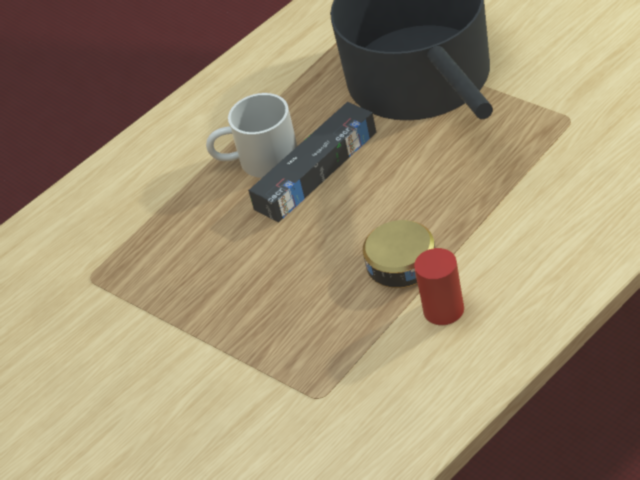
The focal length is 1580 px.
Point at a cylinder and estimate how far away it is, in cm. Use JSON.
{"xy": [439, 286], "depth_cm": 176.0}
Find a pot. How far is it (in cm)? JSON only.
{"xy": [415, 71], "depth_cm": 199.8}
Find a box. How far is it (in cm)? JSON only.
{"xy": [312, 161], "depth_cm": 198.3}
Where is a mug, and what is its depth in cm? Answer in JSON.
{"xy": [257, 133], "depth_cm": 197.7}
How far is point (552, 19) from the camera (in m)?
2.156
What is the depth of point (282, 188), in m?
1.958
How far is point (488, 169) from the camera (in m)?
1.971
